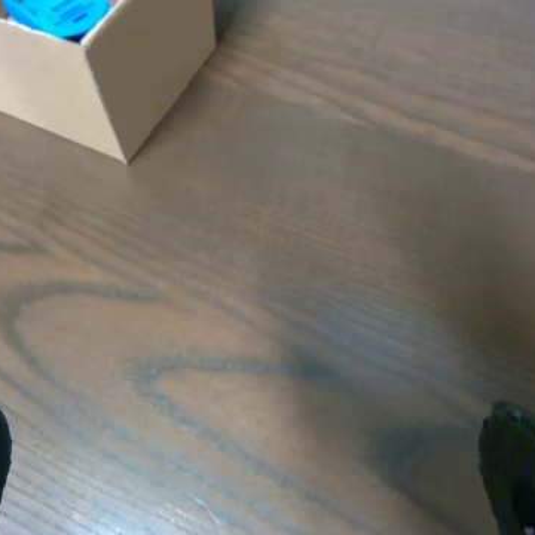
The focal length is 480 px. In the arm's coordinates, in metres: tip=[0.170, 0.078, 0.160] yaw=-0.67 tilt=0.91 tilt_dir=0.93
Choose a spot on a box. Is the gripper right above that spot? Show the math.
Box: pixel (94, 88)
Going straight down, the gripper lands at: (255, 489)
Error right in the picture ~ -0.091 m
Error up in the picture ~ 0.206 m
Picture right, in the arm's axes = (cos(yaw), sin(yaw)) = (cos(-0.67), sin(-0.67)) = (0.784, -0.621)
Picture up, in the arm's axes = (-sin(yaw), cos(yaw)) = (0.621, 0.784)
Move = error right * picture right + error up * picture up = -0.091 * (0.784, -0.621) + 0.206 * (0.621, 0.784) = (0.057, 0.218) m
Target = tip + move = (0.170, 0.078) + (0.057, 0.218) = (0.227, 0.296) m
Distance to move = sqrt(0.057**2 + 0.218**2) = 0.225 m
Lined up (within 0.02 m)? 0.225 >= 0.02, so no
